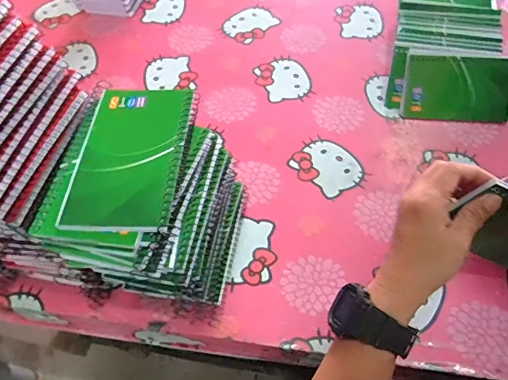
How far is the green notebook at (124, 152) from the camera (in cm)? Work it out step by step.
Endpoints: (140, 90), (108, 231)
Physical size ≈ 11.6 cm
Size in pixels = √((140 - 108)² + (231 - 90)²) = 145 px
Focal length ≈ 430 px
Depth = focal length × physical size / size in pixels = 430 × 11.6 / 145 = 34.4 cm
